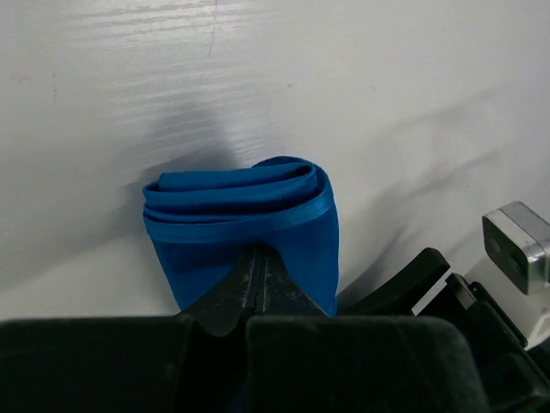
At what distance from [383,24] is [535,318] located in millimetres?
188

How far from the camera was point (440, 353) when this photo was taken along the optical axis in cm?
3.2

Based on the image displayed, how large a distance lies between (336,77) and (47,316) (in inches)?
7.09

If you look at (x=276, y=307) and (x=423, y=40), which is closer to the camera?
(x=276, y=307)

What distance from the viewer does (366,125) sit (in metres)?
0.218

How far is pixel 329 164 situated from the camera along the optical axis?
212 mm

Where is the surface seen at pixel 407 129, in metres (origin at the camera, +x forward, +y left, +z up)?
(0.243, -0.092, 0.053)

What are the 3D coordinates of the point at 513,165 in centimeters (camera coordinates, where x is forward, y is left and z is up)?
(37.0, -25.3, 4.3)

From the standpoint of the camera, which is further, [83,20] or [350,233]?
[350,233]

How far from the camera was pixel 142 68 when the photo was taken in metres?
0.135

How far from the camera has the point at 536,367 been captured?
0.601ft

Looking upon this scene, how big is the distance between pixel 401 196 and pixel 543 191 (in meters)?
0.319

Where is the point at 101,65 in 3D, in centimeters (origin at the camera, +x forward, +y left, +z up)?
(12.7, 6.3, 5.1)

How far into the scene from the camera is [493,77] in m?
0.282

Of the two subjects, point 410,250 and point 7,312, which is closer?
point 7,312

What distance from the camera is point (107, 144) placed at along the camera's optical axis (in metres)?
0.138

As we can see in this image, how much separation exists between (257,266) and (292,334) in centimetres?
8.4

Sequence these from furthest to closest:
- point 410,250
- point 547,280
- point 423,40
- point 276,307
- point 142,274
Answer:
1. point 410,250
2. point 423,40
3. point 547,280
4. point 142,274
5. point 276,307

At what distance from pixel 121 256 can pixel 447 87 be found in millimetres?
240

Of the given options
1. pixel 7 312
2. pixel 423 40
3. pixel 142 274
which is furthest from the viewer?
pixel 423 40

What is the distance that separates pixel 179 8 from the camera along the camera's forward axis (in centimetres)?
13.5

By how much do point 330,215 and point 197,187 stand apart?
5.6 centimetres

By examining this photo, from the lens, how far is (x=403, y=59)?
215 mm
